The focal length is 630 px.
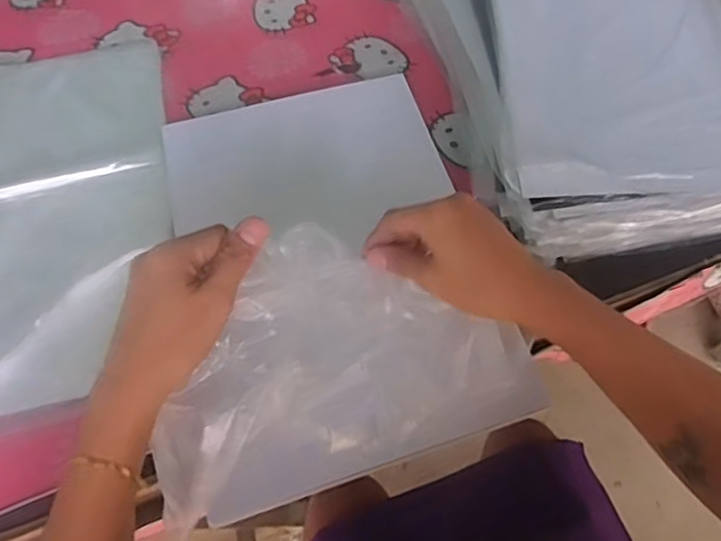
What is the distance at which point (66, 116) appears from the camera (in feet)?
2.240

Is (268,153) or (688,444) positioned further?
(268,153)

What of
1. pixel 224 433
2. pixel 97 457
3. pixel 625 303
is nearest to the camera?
pixel 97 457

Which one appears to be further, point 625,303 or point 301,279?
point 625,303

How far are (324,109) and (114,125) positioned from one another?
0.717 feet

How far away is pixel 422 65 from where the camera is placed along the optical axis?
689 millimetres

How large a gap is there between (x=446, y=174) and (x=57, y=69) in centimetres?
44.9

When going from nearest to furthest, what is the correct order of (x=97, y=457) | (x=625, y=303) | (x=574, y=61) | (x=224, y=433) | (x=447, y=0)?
1. (x=97, y=457)
2. (x=224, y=433)
3. (x=625, y=303)
4. (x=574, y=61)
5. (x=447, y=0)

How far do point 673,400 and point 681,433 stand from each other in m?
0.020

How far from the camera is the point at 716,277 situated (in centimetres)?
58.9

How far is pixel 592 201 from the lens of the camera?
513 millimetres

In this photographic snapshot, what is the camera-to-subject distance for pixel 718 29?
24.18 inches

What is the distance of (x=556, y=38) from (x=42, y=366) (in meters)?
0.547

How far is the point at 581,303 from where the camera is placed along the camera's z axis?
0.393 meters

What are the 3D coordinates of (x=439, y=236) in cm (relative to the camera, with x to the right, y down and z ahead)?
(5.3, -2.4, 40.8)

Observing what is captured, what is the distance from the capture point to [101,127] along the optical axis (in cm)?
67.8

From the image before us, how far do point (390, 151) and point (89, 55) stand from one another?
0.368m

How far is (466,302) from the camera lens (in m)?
0.407

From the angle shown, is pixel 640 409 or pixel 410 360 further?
pixel 410 360

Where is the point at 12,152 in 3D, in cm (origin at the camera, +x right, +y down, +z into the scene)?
(-34.1, -12.2, 66.4)

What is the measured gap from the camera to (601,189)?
0.510 meters

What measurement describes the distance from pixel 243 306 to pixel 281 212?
20.1 cm

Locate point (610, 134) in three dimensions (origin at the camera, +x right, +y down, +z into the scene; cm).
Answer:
(23.0, -12.5, 54.8)
